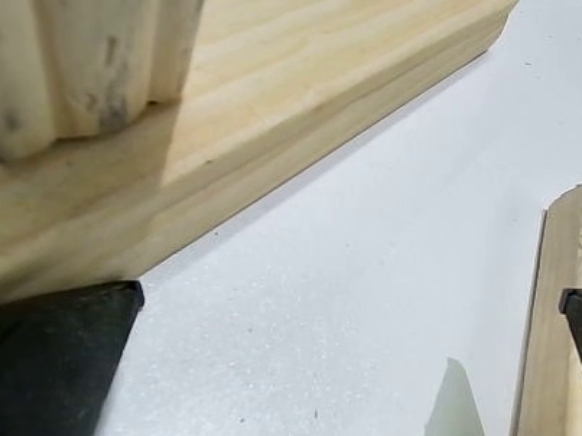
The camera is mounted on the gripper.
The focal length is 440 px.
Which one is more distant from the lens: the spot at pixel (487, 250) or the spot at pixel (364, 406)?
the spot at pixel (487, 250)
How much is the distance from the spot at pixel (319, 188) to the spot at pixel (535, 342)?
81 millimeters
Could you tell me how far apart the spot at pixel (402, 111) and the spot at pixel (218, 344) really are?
113 millimeters
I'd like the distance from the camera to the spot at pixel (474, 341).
119 millimeters
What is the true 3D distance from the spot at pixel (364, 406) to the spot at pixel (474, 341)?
41 millimeters
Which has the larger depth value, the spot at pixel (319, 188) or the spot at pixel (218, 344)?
the spot at pixel (319, 188)
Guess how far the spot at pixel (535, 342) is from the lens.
121 millimeters
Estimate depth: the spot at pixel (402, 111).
168 millimeters
